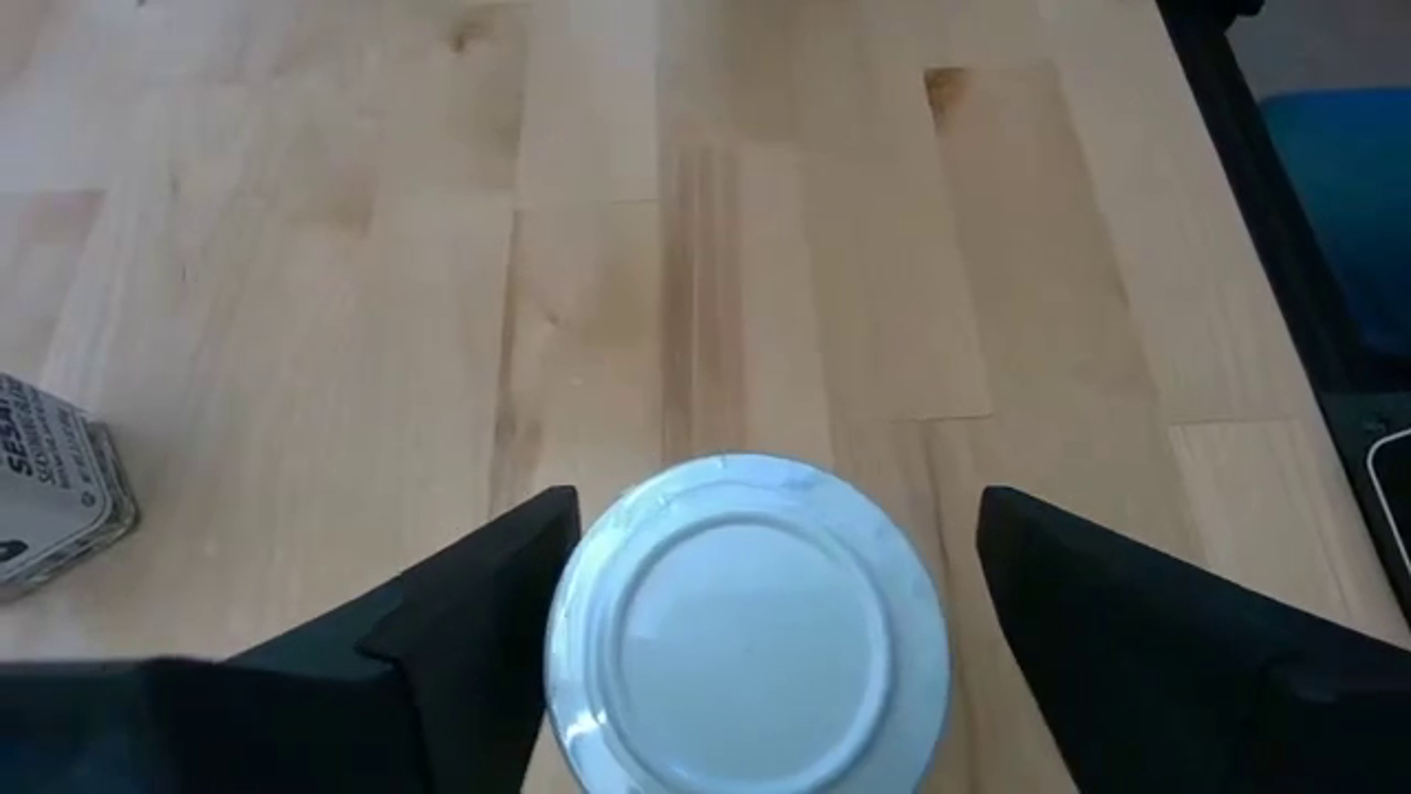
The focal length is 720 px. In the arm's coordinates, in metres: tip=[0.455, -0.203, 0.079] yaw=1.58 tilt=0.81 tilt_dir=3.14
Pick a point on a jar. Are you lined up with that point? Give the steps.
Jar: at (746, 623)
Where the gripper would land if it went straight down: (777, 528)
Error right in the picture: about -0.006 m
Error up in the picture: about -0.019 m
Picture right, in the arm's axes = (cos(yaw), sin(yaw)) = (cos(1.58), sin(1.58)) = (-0.009, 1.000)
Picture up, in the arm's axes = (-sin(yaw), cos(yaw)) = (-1.000, -0.009)
Move = error right * picture right + error up * picture up = -0.006 * (-0.009, 1.000) + (-0.019) * (-1.000, -0.009) = (0.019, -0.006) m
Target = tip + move = (0.455, -0.203) + (0.019, -0.006) = (0.474, -0.209) m
Length of the move = sqrt(0.019^2 + (-0.006)^2) = 0.01992 m
Lined up (within 0.02 m)? 0.01992 < 0.02, so yes
